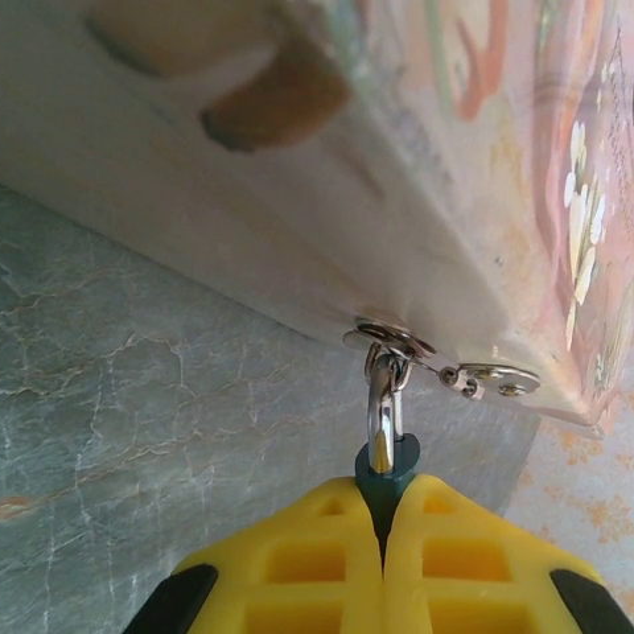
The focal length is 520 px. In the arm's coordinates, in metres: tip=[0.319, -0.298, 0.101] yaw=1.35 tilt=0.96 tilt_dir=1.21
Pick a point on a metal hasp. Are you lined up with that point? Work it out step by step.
Metal hasp: pixel (395, 345)
Where the gripper would land if it went straight down: (111, 351)
Gap right in the image: about 0.014 m
Gap up in the image: about 0.027 m
Image right, in the arm's axes = (cos(yaw), sin(yaw)) = (cos(1.35), sin(1.35)) = (0.219, 0.976)
Image up, in the arm's axes = (-sin(yaw), cos(yaw)) = (-0.976, 0.219)
Move = gap right * image right + gap up * image up = 0.014 * (0.219, 0.976) + 0.027 * (-0.976, 0.219) = (-0.023, 0.020) m
Target = tip + move = (0.319, -0.298) + (-0.023, 0.020) = (0.296, -0.278) m
Distance to move = sqrt((-0.023)^2 + 0.020^2) = 0.030 m
Lined up (within 0.02 m)? 0.030 >= 0.02, so no
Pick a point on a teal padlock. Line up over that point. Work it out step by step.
Teal padlock: pixel (385, 465)
Where the gripper would land if it went straight down: (111, 351)
Gap right in the image: about 0.002 m
Gap up in the image: about 0.011 m (measured parallel to the ground, though from here the point appears below the landing spot)
Image right, in the arm's axes = (cos(yaw), sin(yaw)) = (cos(1.35), sin(1.35)) = (0.219, 0.976)
Image up, in the arm's axes = (-sin(yaw), cos(yaw)) = (-0.976, 0.219)
Move = gap right * image right + gap up * image up = 0.002 * (0.219, 0.976) + 0.011 * (-0.976, 0.219) = (-0.010, 0.004) m
Target = tip + move = (0.319, -0.298) + (-0.010, 0.004) = (0.309, -0.294) m
Distance to move = sqrt((-0.010)^2 + 0.004^2) = 0.011 m
Lined up before the move (within 0.02 m)? 0.011 < 0.02, so yes
